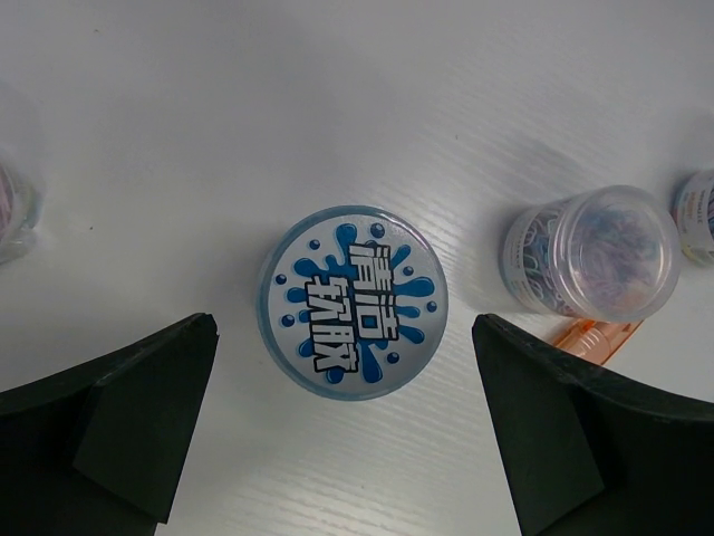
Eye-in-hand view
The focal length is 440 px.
Prompt: Does the point at (32, 248) lie beyond 20 inches of the camera? Return a boolean.
Response: false

Prompt: ok so the point at (507, 440) and the point at (682, 144), which one is further away from the camera in this shot
Tell me briefly.
Response: I think the point at (682, 144).

Prompt: What's the camera's distance to the point at (509, 143) in inches? Tell me briefly.
Response: The camera is 9.3 inches from the point at (509, 143).

Prompt: Depth of the point at (273, 99) from the viewer in inches? Tell me briefly.
Response: The point at (273, 99) sits about 8.2 inches away.

Prompt: Quick one: depth of the point at (353, 455) in inches? Tell me briefly.
Response: 8.4 inches, roughly.

Prompt: Give the depth of the point at (292, 28) relative to the camera. [inches] Tell me briefly.
Response: The camera is 8.3 inches from the point at (292, 28).

